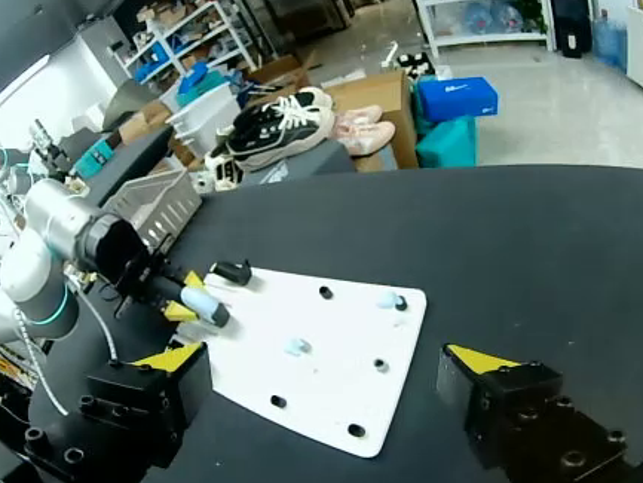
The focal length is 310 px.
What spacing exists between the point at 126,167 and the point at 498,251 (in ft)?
4.93

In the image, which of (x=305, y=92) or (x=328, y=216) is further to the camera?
(x=305, y=92)

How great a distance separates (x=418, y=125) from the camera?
1.24 meters

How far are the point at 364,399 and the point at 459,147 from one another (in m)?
1.18

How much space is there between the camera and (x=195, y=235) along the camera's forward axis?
1.756 ft

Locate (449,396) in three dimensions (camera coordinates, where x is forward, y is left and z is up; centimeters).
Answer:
(8.7, -4.1, -5.1)

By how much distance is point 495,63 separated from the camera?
1979mm

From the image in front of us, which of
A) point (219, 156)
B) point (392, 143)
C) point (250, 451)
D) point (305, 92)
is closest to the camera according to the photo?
point (250, 451)

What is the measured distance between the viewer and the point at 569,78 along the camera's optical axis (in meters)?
1.51

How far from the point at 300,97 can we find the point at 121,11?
5144 mm

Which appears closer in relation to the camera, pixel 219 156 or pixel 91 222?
pixel 91 222

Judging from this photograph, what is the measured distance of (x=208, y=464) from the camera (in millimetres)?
250

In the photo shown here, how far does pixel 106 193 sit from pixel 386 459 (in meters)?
1.42

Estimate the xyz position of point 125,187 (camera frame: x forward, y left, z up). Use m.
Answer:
(0.725, 0.534, 0.142)

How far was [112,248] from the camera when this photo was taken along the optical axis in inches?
12.01

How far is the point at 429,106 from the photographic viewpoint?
1.14 metres

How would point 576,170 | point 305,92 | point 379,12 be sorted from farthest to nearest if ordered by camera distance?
point 379,12, point 305,92, point 576,170

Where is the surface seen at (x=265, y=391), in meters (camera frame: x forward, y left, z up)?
(0.278, 0.055, -0.147)

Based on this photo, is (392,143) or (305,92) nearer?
(305,92)

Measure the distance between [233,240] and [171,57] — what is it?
4160mm

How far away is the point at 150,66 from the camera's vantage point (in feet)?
11.64

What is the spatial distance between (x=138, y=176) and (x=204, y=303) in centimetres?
123.8

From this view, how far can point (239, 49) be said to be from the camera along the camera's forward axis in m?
2.98
